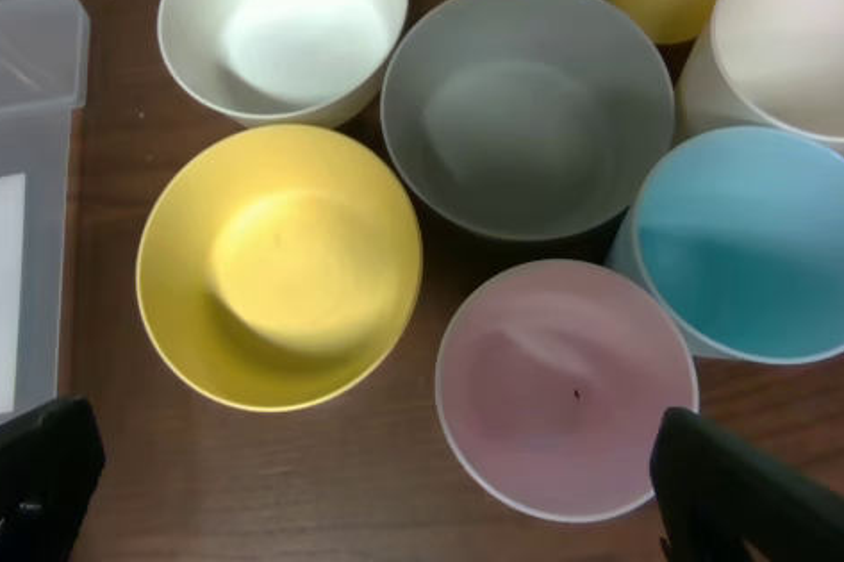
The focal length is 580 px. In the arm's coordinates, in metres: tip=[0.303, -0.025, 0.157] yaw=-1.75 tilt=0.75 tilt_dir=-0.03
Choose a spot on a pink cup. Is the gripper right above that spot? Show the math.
Pink cup: at (564, 366)
Spot straight below the gripper: (419, 433)
Gap right in the picture: about 0.063 m
Gap up in the picture: about 0.028 m
Picture right, in the arm's axes = (cos(yaw), sin(yaw)) = (cos(-1.75), sin(-1.75)) = (-0.178, -0.984)
Picture up, in the arm's axes = (-sin(yaw), cos(yaw)) = (0.984, -0.178)
Move = gap right * picture right + gap up * picture up = 0.063 * (-0.178, -0.984) + 0.028 * (0.984, -0.178) = (0.016, -0.067) m
Goal = tip + move = (0.303, -0.025) + (0.016, -0.067) = (0.319, -0.092) m
Length of the move = sqrt(0.016^2 + (-0.067)^2) = 0.069 m
Lined up (within 0.02 m)? 0.069 >= 0.02, so no
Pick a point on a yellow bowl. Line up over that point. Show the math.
Yellow bowl: at (279, 266)
Spot straight below the gripper: (419, 433)
Gap right in the picture: about -0.065 m
Gap up in the picture: about 0.075 m
Picture right, in the arm's axes = (cos(yaw), sin(yaw)) = (cos(-1.75), sin(-1.75)) = (-0.178, -0.984)
Picture up, in the arm's axes = (-sin(yaw), cos(yaw)) = (0.984, -0.178)
Move = gap right * picture right + gap up * picture up = -0.065 * (-0.178, -0.984) + 0.075 * (0.984, -0.178) = (0.085, 0.051) m
Goal = tip + move = (0.303, -0.025) + (0.085, 0.051) = (0.388, 0.026) m
Length of the move = sqrt(0.085^2 + 0.051^2) = 0.099 m
Lined up before the move (within 0.02 m)? 0.099 >= 0.02, so no
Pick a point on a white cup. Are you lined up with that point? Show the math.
White cup: at (284, 6)
Spot straight below the gripper: (419, 433)
Gap right in the picture: about -0.070 m
Gap up in the picture: about 0.221 m
Picture right, in the arm's axes = (cos(yaw), sin(yaw)) = (cos(-1.75), sin(-1.75)) = (-0.178, -0.984)
Picture up, in the arm's axes = (-sin(yaw), cos(yaw)) = (0.984, -0.178)
Move = gap right * picture right + gap up * picture up = -0.070 * (-0.178, -0.984) + 0.221 * (0.984, -0.178) = (0.230, 0.030) m
Goal = tip + move = (0.303, -0.025) + (0.230, 0.030) = (0.533, 0.005) m
Length of the move = sqrt(0.230^2 + 0.030^2) = 0.232 m
Lined up (within 0.02 m)? 0.232 >= 0.02, so no
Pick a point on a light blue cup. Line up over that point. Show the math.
Light blue cup: at (759, 247)
Spot straight below the gripper: (419, 433)
Gap right in the picture: about 0.139 m
Gap up in the picture: about 0.073 m
Picture right, in the arm's axes = (cos(yaw), sin(yaw)) = (cos(-1.75), sin(-1.75)) = (-0.178, -0.984)
Picture up, in the arm's axes = (-sin(yaw), cos(yaw)) = (0.984, -0.178)
Move = gap right * picture right + gap up * picture up = 0.139 * (-0.178, -0.984) + 0.073 * (0.984, -0.178) = (0.047, -0.150) m
Goal = tip + move = (0.303, -0.025) + (0.047, -0.150) = (0.350, -0.175) m
Length of the move = sqrt(0.047^2 + (-0.150)^2) = 0.157 m
Lined up before the move (within 0.02 m)? 0.157 >= 0.02, so no
